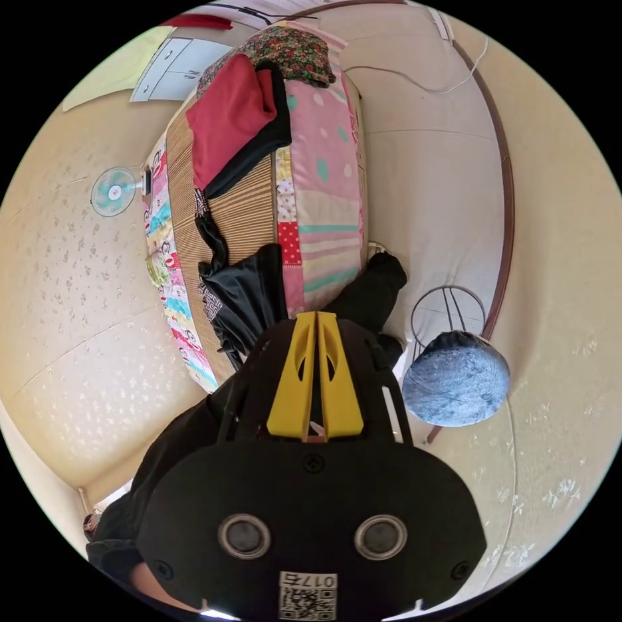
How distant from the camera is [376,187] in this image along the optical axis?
2.760ft

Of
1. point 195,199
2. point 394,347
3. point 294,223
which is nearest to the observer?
point 294,223

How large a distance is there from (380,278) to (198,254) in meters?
0.895

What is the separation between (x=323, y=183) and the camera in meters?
0.514

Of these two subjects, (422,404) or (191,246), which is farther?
(191,246)

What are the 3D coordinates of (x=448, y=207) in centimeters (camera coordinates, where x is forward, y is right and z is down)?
(69.2, 67.1, -52.0)

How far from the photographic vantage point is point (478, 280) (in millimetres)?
741

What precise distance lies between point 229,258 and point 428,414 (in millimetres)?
1010

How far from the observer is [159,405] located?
5.422 ft

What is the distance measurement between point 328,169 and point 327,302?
1.513ft

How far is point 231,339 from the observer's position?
87.3cm

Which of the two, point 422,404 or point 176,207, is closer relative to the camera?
point 422,404

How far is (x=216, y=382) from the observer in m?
1.429

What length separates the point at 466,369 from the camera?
0.453 meters

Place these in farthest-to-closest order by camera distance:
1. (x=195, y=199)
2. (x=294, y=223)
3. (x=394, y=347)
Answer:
1. (x=394, y=347)
2. (x=195, y=199)
3. (x=294, y=223)

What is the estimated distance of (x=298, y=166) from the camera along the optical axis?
0.430m

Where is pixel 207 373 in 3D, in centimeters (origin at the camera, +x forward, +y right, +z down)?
(150.0, -96.1, 55.8)

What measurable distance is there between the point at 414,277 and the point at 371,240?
31.7cm

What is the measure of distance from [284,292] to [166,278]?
1.370 m

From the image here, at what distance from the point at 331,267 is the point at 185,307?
117.3cm

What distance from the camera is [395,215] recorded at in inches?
33.66

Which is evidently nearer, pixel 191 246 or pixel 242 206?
pixel 242 206

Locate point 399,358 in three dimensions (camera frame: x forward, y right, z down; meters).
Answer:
(1.096, 0.569, 0.301)
